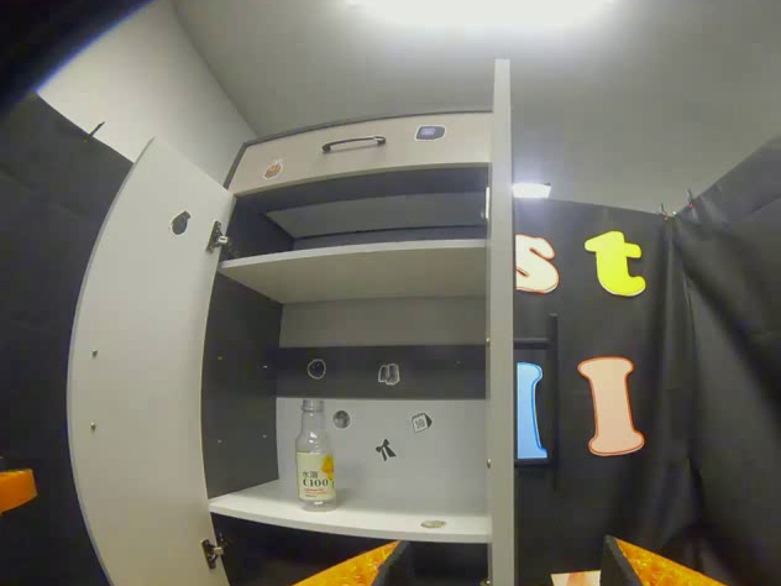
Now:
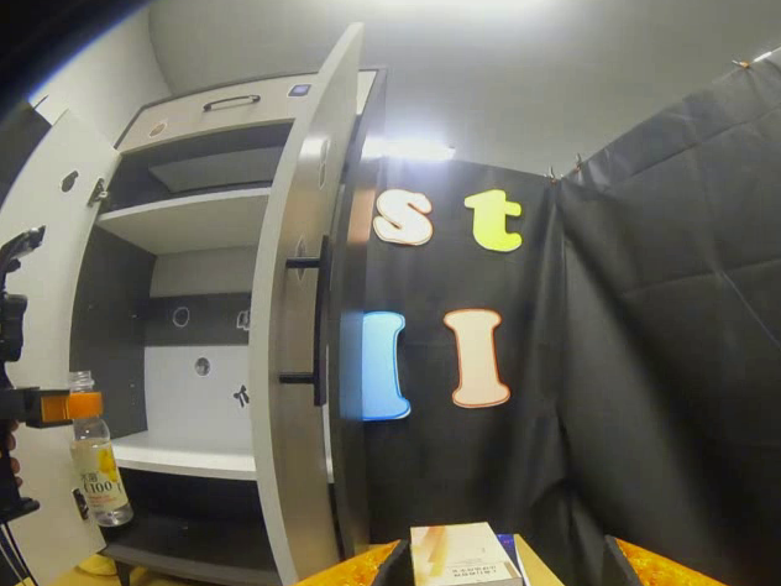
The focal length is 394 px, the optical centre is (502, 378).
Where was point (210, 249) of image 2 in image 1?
[345, 299]
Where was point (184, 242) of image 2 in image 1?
[317, 293]
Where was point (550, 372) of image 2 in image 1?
[680, 418]
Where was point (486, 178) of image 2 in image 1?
[601, 219]
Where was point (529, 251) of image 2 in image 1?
[653, 294]
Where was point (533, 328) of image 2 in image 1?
[661, 373]
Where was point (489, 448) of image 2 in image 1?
[622, 494]
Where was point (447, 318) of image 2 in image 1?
[582, 367]
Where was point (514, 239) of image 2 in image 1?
[638, 282]
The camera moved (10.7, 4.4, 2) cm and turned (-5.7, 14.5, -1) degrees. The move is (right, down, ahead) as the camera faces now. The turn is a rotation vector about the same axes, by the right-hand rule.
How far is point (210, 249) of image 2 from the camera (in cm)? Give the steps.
In image 1: (345, 299)
Lens distortion: too large to triangulate
Estimated depth ~ 66.6 cm
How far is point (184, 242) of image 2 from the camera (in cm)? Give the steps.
In image 1: (317, 293)
Lens distortion: too large to triangulate
Estimated depth ~ 59.1 cm
